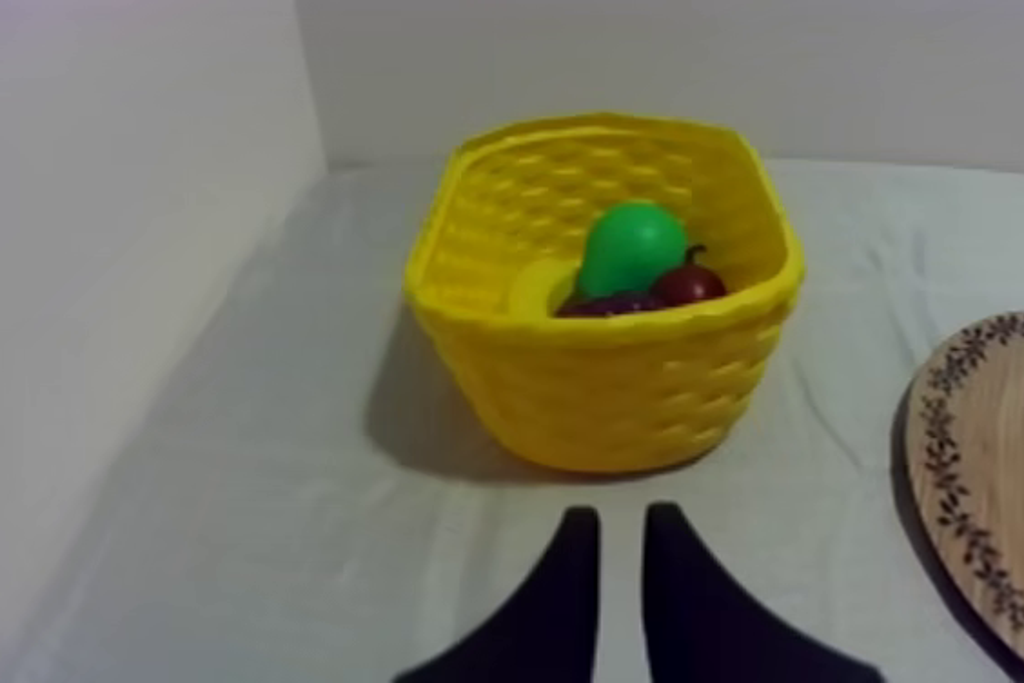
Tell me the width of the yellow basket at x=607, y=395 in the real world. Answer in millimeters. Around 170 millimeters across.
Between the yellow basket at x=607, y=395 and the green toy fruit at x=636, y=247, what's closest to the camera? The yellow basket, I think.
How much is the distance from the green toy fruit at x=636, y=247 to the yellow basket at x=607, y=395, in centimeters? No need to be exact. Roughly 15 centimeters in a straight line.
